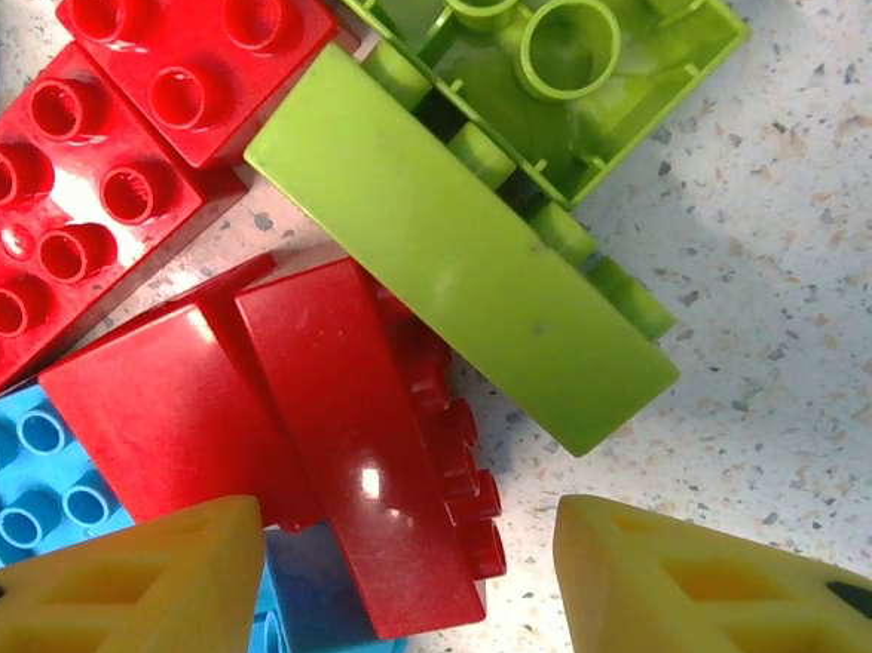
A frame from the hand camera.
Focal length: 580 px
Q1. Measuring how far the lime green brick at pixel 507,293 is from the red lego at pixel 67,205, with the tape's end hooked on the lime green brick at pixel 507,293, which way does the tape run across the photo: right or left?
A1. Left

Q2. If this image were displayed normally, would the red lego at pixel 67,205 show up on the left or right half?
A2. Left

